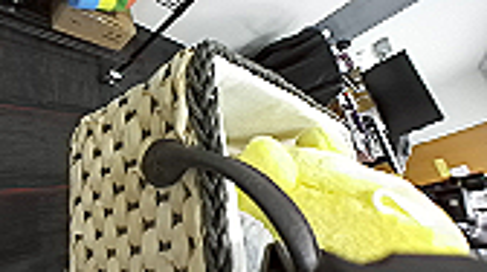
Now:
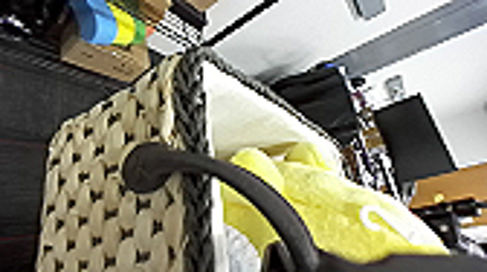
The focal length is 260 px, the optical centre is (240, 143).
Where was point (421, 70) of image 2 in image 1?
[408, 31]
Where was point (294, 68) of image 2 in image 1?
[279, 35]
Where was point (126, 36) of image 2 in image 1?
[108, 1]
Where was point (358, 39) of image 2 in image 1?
[339, 2]
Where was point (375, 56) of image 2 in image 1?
[359, 16]
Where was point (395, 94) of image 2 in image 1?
[383, 55]
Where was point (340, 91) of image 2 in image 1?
[322, 50]
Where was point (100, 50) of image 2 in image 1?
[86, 16]
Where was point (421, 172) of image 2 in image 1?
[413, 124]
